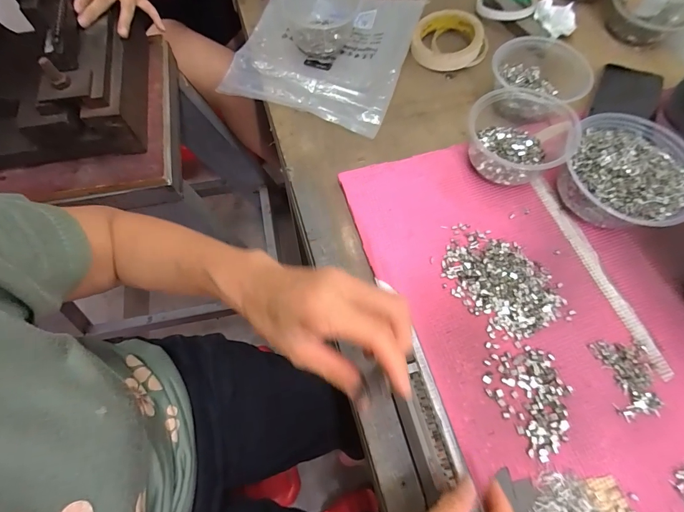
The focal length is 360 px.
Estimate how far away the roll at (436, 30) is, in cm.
52.4
